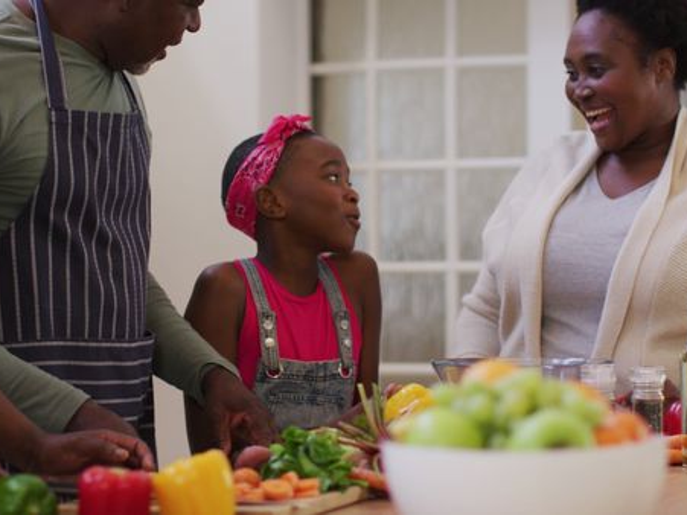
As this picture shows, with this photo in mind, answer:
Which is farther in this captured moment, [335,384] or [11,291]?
[335,384]

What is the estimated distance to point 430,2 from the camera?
4864 millimetres

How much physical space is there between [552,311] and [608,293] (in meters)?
0.15

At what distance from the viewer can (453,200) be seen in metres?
4.90

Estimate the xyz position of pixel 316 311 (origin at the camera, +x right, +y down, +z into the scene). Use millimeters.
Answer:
(-52, 103, 2808)

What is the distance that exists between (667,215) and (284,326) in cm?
76

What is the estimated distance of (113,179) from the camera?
213 cm

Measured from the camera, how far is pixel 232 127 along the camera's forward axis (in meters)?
4.58

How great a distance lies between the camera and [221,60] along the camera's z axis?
15.0ft

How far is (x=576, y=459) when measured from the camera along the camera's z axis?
3.83 ft

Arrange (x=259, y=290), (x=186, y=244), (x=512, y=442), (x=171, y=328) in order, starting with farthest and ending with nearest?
(x=186, y=244)
(x=259, y=290)
(x=171, y=328)
(x=512, y=442)

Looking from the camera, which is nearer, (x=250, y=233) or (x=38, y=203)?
(x=38, y=203)

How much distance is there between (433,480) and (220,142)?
3465mm

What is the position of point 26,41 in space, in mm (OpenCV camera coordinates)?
(-447, -304, 2074)

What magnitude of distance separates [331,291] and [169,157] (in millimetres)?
1844

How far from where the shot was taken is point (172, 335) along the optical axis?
2336mm

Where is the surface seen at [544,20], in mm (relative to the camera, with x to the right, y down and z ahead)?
(645, -761, 4771)

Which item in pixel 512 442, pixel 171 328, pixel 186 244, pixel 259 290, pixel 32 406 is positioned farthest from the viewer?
pixel 186 244

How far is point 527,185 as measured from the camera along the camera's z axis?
10.2 feet

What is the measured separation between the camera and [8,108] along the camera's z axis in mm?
1987

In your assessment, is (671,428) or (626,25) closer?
(671,428)

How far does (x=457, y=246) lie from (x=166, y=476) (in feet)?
11.4

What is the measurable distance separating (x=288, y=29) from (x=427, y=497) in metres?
3.73
